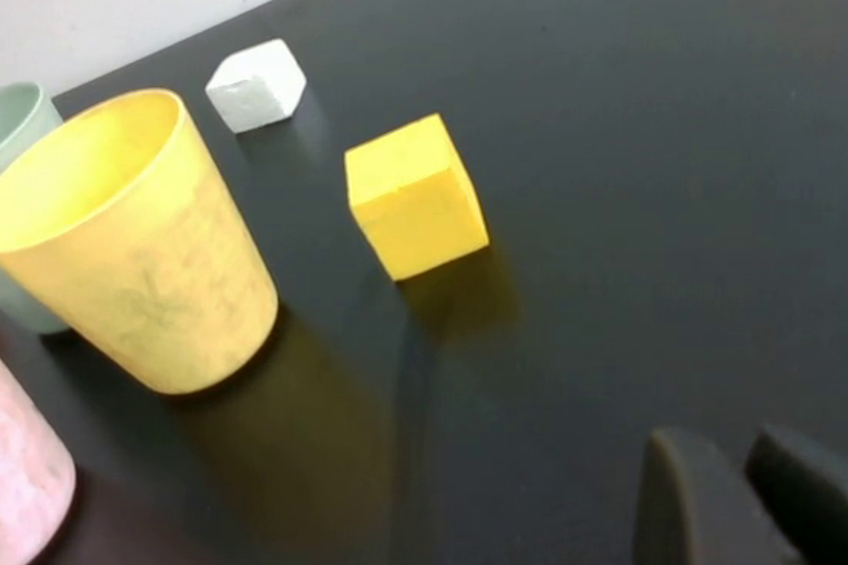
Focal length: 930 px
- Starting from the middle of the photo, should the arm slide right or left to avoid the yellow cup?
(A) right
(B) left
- A
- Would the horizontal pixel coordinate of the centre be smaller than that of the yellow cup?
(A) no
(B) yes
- A
